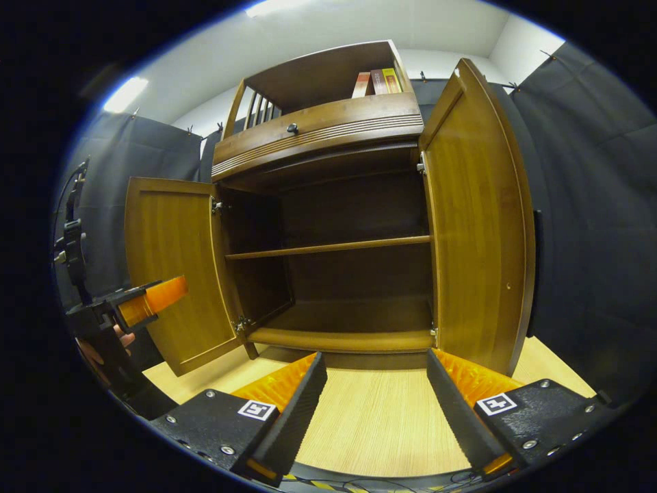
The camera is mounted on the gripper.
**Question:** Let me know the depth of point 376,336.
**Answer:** around 21.3 in

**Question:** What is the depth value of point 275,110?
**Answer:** around 36.8 in

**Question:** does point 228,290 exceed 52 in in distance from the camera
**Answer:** no

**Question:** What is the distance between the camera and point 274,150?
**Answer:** around 19.1 in

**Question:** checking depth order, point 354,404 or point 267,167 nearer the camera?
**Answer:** point 354,404

